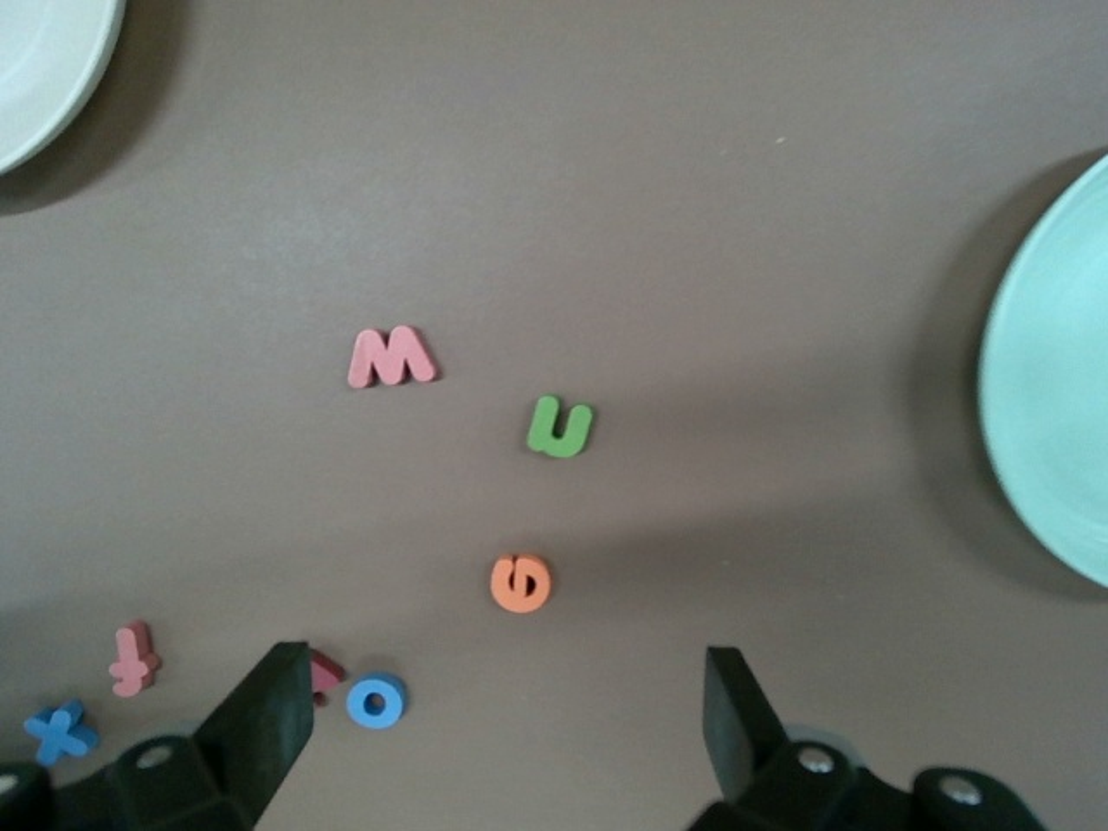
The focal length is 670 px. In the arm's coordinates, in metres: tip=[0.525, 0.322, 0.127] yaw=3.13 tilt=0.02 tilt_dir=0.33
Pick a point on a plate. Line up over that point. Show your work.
Plate: at (56, 42)
Going straight down, the gripper lands at: (537, 516)
Error right in the picture ≈ -0.182 m
Error up in the picture ≈ 0.193 m
Picture right, in the arm's axes = (cos(yaw), sin(yaw)) = (cos(3.13), sin(3.13)) = (-1.000, 0.012)
Picture up, in the arm's axes = (-sin(yaw), cos(yaw)) = (-0.012, -1.000)
Move = error right × picture right + error up × picture up = -0.182 × (-1.000, 0.012) + 0.193 × (-0.012, -1.000) = (0.180, -0.195) m
Target = tip + move = (0.525, 0.322) + (0.180, -0.195) = (0.705, 0.127) m
Distance to move = √(0.180² + (-0.195)²) = 0.265 m
Lined up before the move (within 0.02 m)? 0.265 ≥ 0.02, so no
